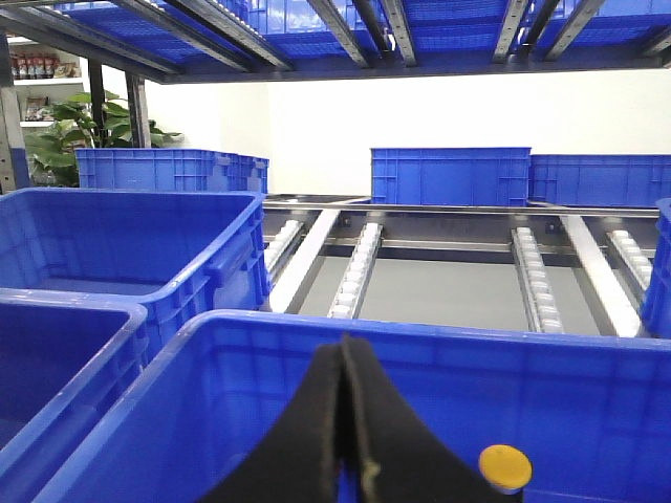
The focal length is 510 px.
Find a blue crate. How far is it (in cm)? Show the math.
Position in the image: (457, 177)
Opposite edges: (372, 177), (527, 177)
Apparent size = 527 - 372 = 155 px
Physical size: about 42.2 cm
Distance = focal length * physical size / apparent size = 510 * 42.2 / 155 = 138.9 cm
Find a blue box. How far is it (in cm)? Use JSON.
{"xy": [581, 402], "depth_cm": 41.8}
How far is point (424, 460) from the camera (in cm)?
7.0
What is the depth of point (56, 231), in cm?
87.6
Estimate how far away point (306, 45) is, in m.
1.881
